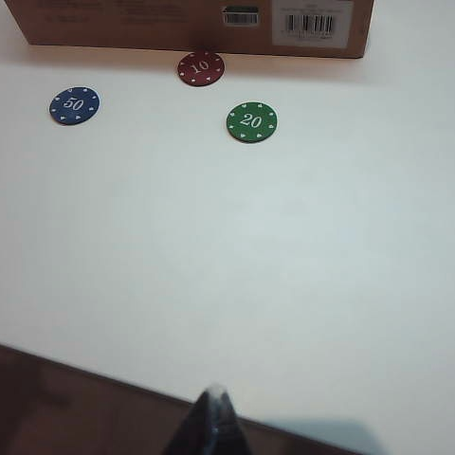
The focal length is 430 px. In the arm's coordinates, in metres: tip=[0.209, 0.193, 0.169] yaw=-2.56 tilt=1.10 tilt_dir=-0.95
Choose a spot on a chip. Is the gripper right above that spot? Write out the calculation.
Chip: at (75, 104)
Spot straight below the gripper: (258, 450)
Gap right in the picture ≈ -0.149 m
Gap up in the picture ≈ 0.241 m
Picture right, in the arm's axes = (cos(yaw), sin(yaw)) = (cos(-2.56), sin(-2.56)) = (-0.836, -0.549)
Picture up, in the arm's axes = (-sin(yaw), cos(yaw)) = (0.549, -0.836)
Move = gap right · picture right + gap up · picture up = -0.149 · (-0.836, -0.549) + 0.241 · (0.549, -0.836) = (0.257, -0.120) m
Target = tip + move = (0.209, 0.193) + (0.257, -0.120) = (0.466, 0.073) m
Distance to move = √(0.257² + (-0.120)²) = 0.284 m
Lined up (within 0.02 m)? 0.284 ≥ 0.02, so no
